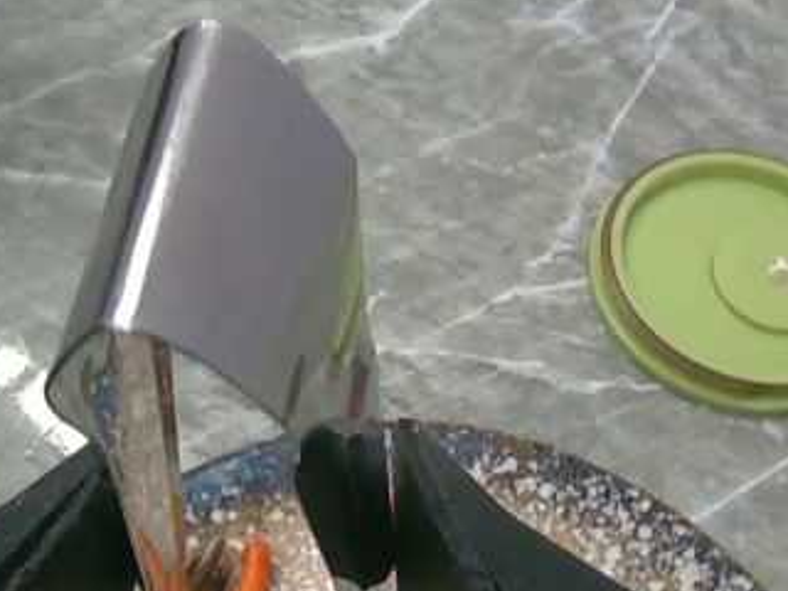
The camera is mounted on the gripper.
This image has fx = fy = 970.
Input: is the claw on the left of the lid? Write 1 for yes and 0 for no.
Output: 1
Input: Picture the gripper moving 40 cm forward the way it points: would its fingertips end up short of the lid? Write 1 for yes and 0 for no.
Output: 0
